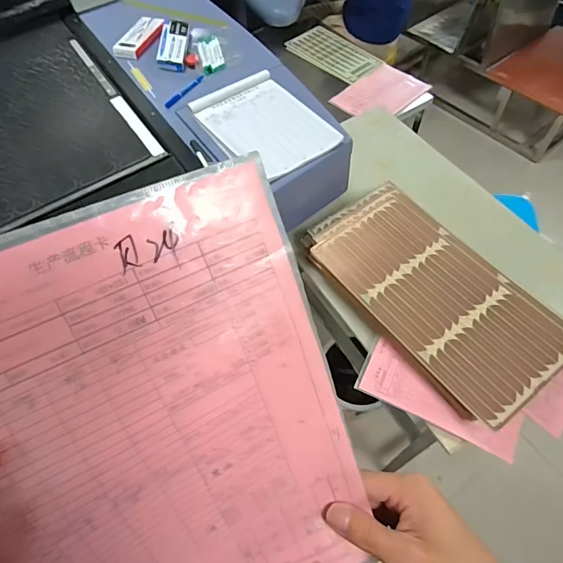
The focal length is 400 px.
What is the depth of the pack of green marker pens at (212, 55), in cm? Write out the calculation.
Endpoints: (206, 38), (216, 71)
Real size ~ 9.5 cm
Apparent size = sqrt((216 - 206)**2 + (71 - 38)**2) = 34 px
Depth = focal length * real size / apparent size = 400 * 9.5 / 34 = 111.8 cm
